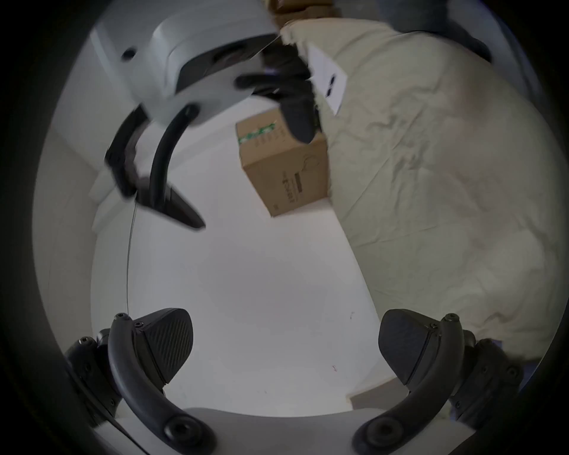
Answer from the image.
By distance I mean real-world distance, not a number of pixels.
Prompt: Between pixel x=241, y=192 and pixel x=399, y=290, how far is it?
Response: The Euclidean distance from pixel x=399, y=290 to pixel x=241, y=192 measures 141.6 cm.

Prompt: What is the direct line distance between pixel x=255, y=315 and pixel x=195, y=262?
Response: A straight line from pixel x=255, y=315 to pixel x=195, y=262 would be 71.3 cm long.

Prompt: What's the depth to pixel x=399, y=290?
Response: The estimated depth of pixel x=399, y=290 from the camera is 57.2 cm.

Prompt: Of pixel x=195, y=262 and pixel x=255, y=315, which has the smaller depth?
Response: In this photo, of pixel x=195, y=262 and pixel x=255, y=315, the one closer to the camera is pixel x=255, y=315.

Prompt: For pixel x=397, y=283 and pixel x=327, y=289, which is farther from the camera?
Response: Of pixel x=397, y=283 and pixel x=327, y=289, the one sitting further away is pixel x=327, y=289.

Prompt: How far away does pixel x=241, y=192 sit from the point where this was shot?
Response: From the lens, pixel x=241, y=192 is about 150.8 cm away.

Prompt: How far does the camera sit from pixel x=148, y=245?
Response: Relative to the camera, pixel x=148, y=245 sits at a depth of 150.5 cm.

